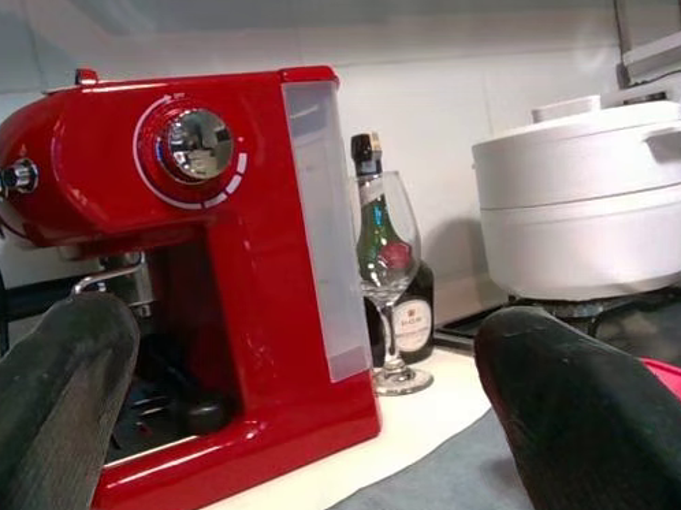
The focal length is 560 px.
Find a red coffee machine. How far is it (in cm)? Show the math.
Location: (204, 179)
Endpoints: (137, 82), (275, 475)
Apparent size = √((275 - 137)² + (475 - 82)²) = 417 px
True size ≈ 28.3 cm
Depth = focal length × true size / apparent size = 560 × 28.3 / 417 = 38.0 cm
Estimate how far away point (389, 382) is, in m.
0.532
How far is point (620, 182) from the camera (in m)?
0.509
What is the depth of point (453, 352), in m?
0.603
